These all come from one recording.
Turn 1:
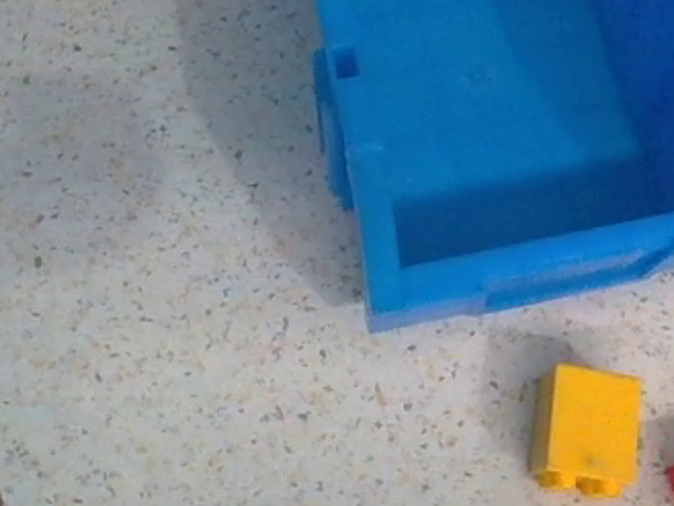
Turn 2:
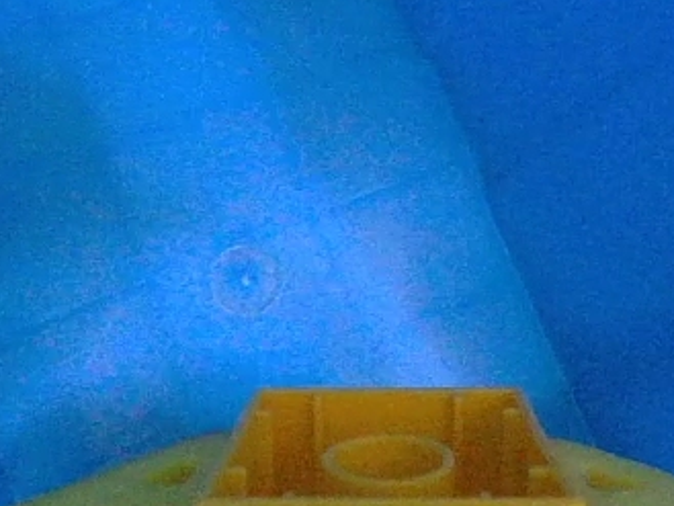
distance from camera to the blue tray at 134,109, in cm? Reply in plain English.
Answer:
19.1 cm, roughly.
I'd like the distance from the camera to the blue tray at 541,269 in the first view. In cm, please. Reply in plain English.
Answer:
27.9 cm.
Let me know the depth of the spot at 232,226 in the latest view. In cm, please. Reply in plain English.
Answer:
19.0 cm or so.
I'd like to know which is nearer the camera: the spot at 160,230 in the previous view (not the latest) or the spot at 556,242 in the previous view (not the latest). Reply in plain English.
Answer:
Going with the spot at 556,242 in the previous view (not the latest).
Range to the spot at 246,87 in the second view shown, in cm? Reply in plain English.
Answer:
That's 19.5 cm.
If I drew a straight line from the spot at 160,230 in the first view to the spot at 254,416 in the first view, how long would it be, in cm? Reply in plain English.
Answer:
approx 8.9 cm
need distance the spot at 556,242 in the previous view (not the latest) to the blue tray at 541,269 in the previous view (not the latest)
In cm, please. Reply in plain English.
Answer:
Around 1.2 cm.
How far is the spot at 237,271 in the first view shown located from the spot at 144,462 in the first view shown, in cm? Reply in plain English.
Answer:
My estimate is 8.2 cm.
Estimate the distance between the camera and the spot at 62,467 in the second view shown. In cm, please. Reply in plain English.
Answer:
Around 17.8 cm.
